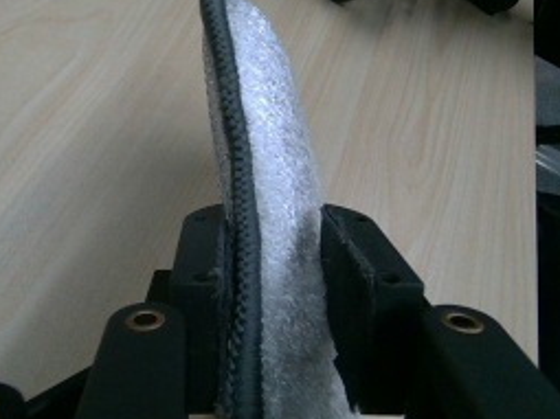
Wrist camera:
From the camera's viewpoint, is pixel 16,356 closer in than pixel 77,75? Yes.
I need to know which of pixel 504,3 and pixel 240,12 is farther from the camera. pixel 504,3
How far does the camera sit from pixel 146,93, in mm? Number only. 201
Depth of pixel 198,86 from the viewer, in mm? Number only. 214
How far into the scene is pixel 165,325, counting from the camera, in mm? Number only. 70
need distance pixel 198,86 to pixel 240,12
[mm] Number only. 83
